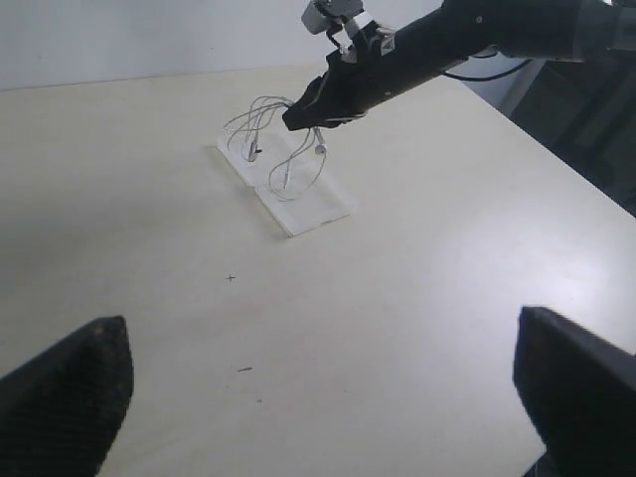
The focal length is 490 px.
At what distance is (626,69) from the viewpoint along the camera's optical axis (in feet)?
6.759

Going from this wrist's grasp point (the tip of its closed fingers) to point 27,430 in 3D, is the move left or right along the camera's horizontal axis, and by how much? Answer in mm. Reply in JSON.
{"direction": "left", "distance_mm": 49}

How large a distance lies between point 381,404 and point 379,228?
0.800ft

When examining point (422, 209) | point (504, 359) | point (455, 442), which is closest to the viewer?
point (455, 442)

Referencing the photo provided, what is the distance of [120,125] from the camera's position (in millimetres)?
648

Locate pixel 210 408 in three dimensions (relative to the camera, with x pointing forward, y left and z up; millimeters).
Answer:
(425, 92, -166)

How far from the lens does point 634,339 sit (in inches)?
25.11

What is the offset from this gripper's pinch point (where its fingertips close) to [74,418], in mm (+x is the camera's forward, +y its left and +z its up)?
(-25, 48, -7)

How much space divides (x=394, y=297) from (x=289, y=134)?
30.6 cm

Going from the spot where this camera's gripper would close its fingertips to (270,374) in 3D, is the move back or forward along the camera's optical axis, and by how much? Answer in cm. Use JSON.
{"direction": "forward", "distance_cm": 34.3}

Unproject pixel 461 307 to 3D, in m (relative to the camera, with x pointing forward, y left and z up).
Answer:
(0.591, -0.175, -0.110)

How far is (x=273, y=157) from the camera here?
69.2 cm

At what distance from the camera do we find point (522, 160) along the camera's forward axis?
0.888 metres

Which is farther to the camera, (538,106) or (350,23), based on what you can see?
(538,106)

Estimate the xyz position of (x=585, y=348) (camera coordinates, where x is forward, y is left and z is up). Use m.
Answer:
(0.094, -0.051, -0.025)

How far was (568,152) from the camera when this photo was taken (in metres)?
2.371

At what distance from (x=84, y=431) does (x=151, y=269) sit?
42.6cm

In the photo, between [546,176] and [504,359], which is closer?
[504,359]

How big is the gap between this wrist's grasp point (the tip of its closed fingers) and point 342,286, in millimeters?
445

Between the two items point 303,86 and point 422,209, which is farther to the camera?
point 303,86

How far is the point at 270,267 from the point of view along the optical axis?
55.2 cm

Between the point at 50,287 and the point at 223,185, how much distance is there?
23.3 cm

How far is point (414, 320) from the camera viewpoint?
1.824 ft

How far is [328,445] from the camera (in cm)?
43.1

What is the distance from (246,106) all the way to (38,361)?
70.1 cm

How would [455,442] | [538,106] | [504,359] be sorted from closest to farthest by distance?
[455,442] → [504,359] → [538,106]

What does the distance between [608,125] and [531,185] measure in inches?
70.25
